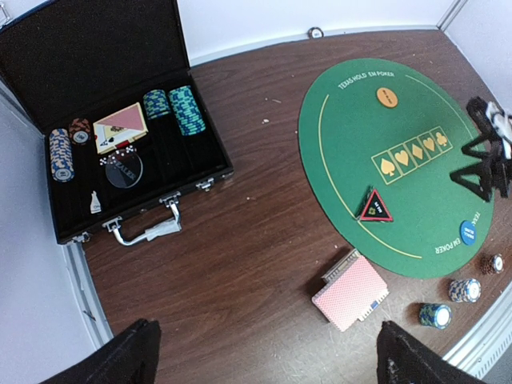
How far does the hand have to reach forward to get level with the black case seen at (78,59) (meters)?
0.304

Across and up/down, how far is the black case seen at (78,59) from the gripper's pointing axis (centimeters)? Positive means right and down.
[-28.8, -15.7]

